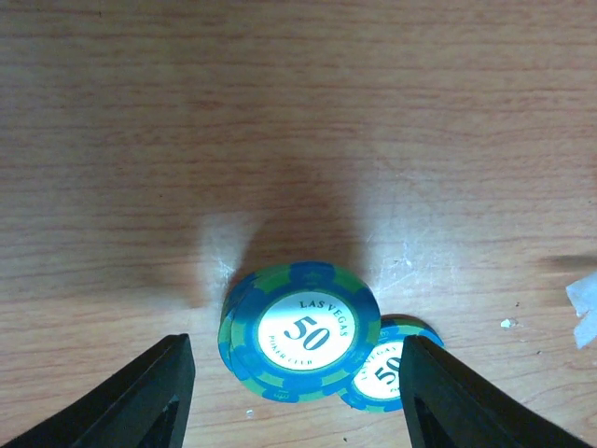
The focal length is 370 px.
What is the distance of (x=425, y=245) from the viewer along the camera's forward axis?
0.108 m

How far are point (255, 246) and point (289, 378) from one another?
38 millimetres

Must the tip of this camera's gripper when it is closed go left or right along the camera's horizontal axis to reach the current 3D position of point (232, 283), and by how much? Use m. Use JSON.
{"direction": "left", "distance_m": 0.019}

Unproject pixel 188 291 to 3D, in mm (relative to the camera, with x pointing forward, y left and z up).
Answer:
(106, 31, -19)

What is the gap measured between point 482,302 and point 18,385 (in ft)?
0.496

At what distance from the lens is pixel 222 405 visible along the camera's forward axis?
0.126m

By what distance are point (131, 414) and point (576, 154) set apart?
0.413ft

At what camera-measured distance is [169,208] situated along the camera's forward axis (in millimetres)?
96

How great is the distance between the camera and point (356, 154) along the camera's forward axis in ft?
0.312

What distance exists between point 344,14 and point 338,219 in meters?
0.050

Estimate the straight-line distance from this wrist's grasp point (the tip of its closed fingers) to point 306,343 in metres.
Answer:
0.004

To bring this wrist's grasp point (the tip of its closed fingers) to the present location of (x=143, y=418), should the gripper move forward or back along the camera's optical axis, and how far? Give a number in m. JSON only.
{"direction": "back", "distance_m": 0.028}

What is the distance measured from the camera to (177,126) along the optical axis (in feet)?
0.288

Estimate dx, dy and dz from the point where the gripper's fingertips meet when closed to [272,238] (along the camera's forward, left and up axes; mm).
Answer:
(7, 7, 31)

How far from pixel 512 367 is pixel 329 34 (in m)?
0.130

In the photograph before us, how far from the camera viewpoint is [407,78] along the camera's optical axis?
89 millimetres

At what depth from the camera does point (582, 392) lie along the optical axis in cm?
14.3

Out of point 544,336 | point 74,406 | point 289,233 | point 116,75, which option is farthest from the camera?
point 544,336

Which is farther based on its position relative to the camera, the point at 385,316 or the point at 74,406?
the point at 385,316

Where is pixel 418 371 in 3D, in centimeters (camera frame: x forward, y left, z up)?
(8.3, -2.8, -3.3)

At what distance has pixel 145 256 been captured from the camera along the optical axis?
0.101 meters

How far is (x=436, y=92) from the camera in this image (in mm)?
91

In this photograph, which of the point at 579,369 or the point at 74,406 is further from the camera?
the point at 579,369

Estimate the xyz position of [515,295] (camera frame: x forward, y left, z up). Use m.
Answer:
(0.120, -0.073, -0.023)

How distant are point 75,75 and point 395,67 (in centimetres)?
7.4

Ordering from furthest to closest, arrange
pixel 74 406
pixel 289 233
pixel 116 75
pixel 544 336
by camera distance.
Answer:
pixel 544 336
pixel 289 233
pixel 116 75
pixel 74 406
